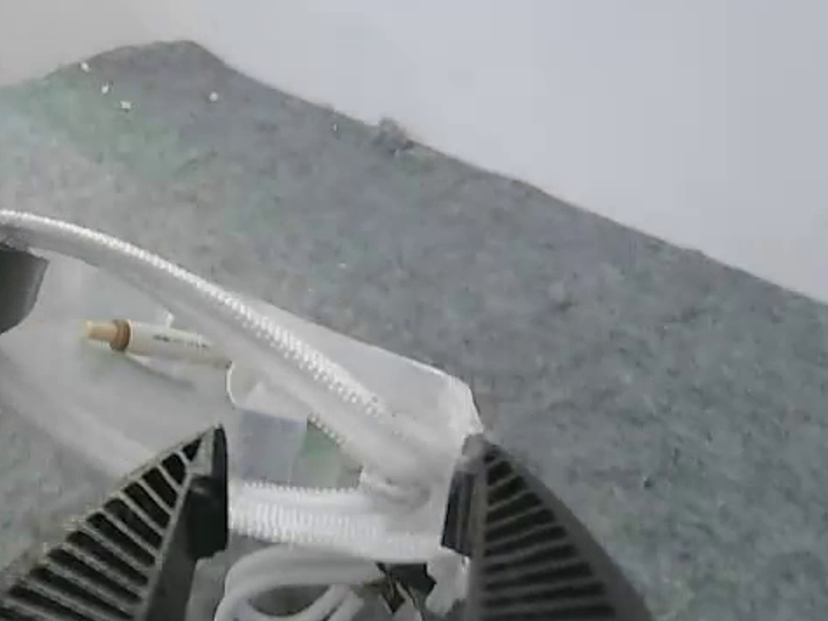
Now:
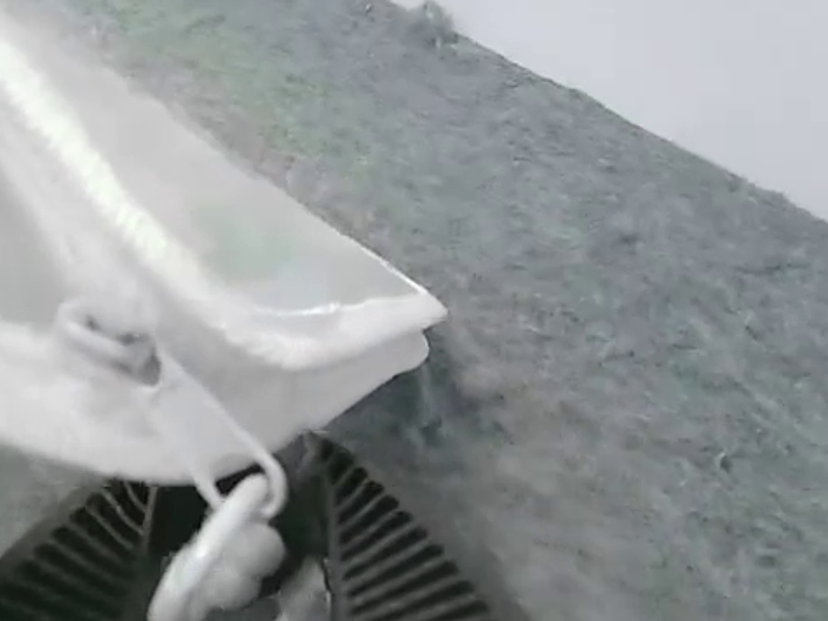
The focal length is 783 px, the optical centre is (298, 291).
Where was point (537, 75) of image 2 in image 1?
[483, 170]
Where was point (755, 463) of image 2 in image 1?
[673, 479]
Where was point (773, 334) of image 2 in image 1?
[687, 371]
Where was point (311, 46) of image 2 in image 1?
[290, 168]
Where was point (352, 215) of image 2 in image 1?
[336, 312]
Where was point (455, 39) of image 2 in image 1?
[411, 146]
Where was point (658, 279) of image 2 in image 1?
[590, 337]
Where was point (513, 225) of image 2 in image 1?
[468, 305]
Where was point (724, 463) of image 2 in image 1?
[647, 483]
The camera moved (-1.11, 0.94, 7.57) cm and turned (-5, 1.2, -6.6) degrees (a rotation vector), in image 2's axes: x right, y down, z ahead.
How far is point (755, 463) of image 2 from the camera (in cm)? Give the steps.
Same point in image 1: (673, 479)
Lens distortion: small
With the camera's turn undone = (673, 479) rotated by (5, -1.2, 6.6) degrees = (627, 446)
Parallax in x = 627 − 755 = -128 px
Pixels from centre = 627 − 298 = 329 px
Depth = (focal length × move right − pixels from centre × move ahead) / parallax = (783 × (-1.11) − 329 × 7.57) / (-128) = (-869.13 − 2490.53) / (-128) = -3359.66 / (-128) = 26.2 cm
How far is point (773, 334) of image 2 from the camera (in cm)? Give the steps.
Same point in image 1: (687, 371)
Lens distortion: small
With the camera's turn undone = (687, 371) rotated by (5, -1.2, 6.6) degrees = (656, 344)
Parallax in x = 656 − 773 = -117 px
Pixels from centre = 656 − 298 = 358 px
Depth = (focal length × move right − pixels from centre × move ahead) / parallax = (783 × (-1.11) − 358 × 7.57) / (-117) = (-869.13 − 2710.06) / (-117) = -3579.19 / (-117) = 30.6 cm
